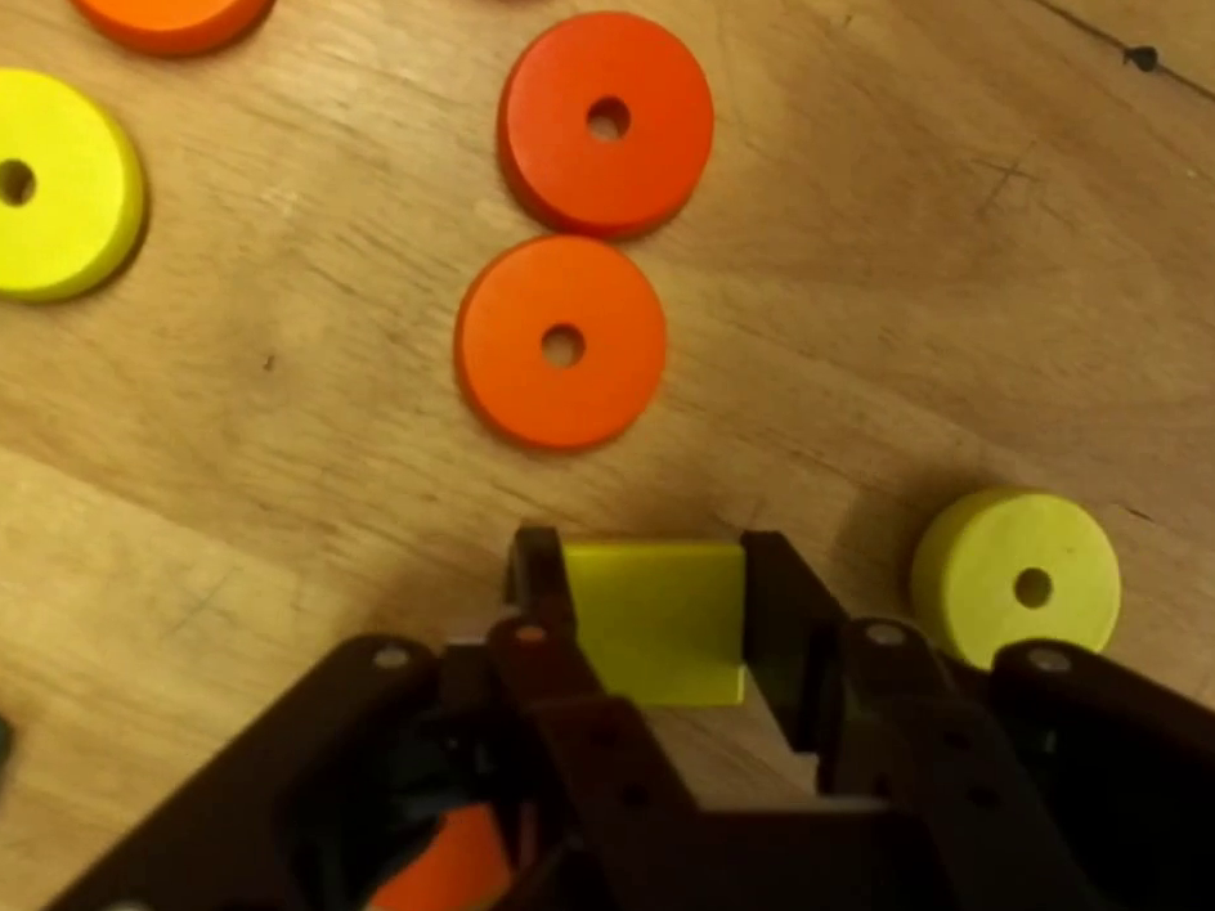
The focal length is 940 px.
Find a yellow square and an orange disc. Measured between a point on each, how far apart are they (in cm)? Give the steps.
Yellow square: pixel (654, 589), depth ≈ 16.3 cm
Orange disc: pixel (609, 104), depth ≈ 15.9 cm
Gap across the image ≈ 8.3 cm
Depth gap = 16.3 − 15.9 = 0.4 cm
Straight-line distance = √(gap across the image² + depth gap²) = √(8.3² + 0.4²) = 8.3 cm
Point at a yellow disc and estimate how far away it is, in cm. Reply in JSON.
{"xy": [19, 156], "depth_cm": 15.1}
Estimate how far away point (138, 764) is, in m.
0.170
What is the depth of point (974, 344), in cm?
17.6
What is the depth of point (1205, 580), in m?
0.183
